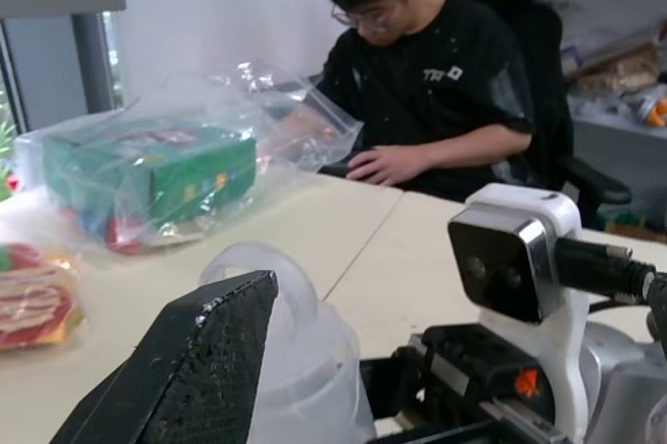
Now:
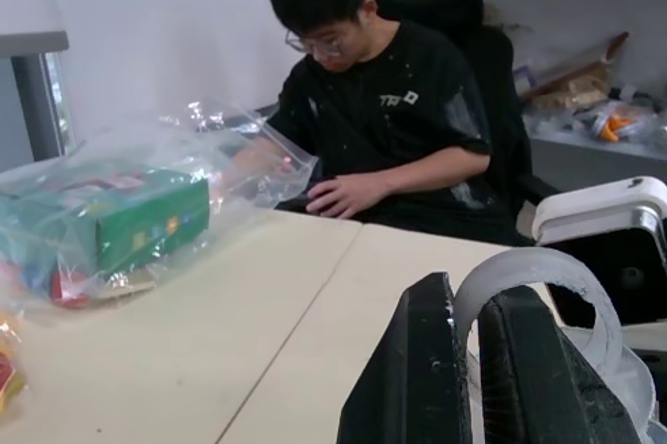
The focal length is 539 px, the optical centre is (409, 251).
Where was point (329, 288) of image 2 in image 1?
[369, 250]
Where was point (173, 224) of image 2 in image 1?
[221, 179]
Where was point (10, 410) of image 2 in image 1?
[69, 341]
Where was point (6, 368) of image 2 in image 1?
[66, 301]
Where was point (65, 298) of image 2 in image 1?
[120, 242]
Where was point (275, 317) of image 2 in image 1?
[316, 273]
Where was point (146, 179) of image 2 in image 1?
[197, 135]
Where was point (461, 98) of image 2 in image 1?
[506, 75]
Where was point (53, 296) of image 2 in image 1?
[109, 241]
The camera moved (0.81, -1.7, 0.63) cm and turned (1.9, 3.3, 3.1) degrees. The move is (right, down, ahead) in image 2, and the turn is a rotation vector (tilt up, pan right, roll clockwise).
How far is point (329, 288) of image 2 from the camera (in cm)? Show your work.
Match in image 1: (369, 250)
Lens distortion: small
Without the rotation = (369, 250) rotated by (-1.9, -3.3, -3.1) degrees = (338, 271)
Shift in y = 271 - 288 = -17 px
Pixels from centre = 271 - 251 = 20 px
Depth = (focal length * move down - pixels from centre * move ahead) / shift = (539 * (-1.7) - 20 * 0.63) / (-17) = (-916.3 - 12.6) / (-17) = -928.9 / (-17) = 54.6 cm
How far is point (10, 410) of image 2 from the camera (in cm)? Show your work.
Match in image 1: (69, 341)
Lens distortion: too large to triangulate
Depth: about 36.2 cm
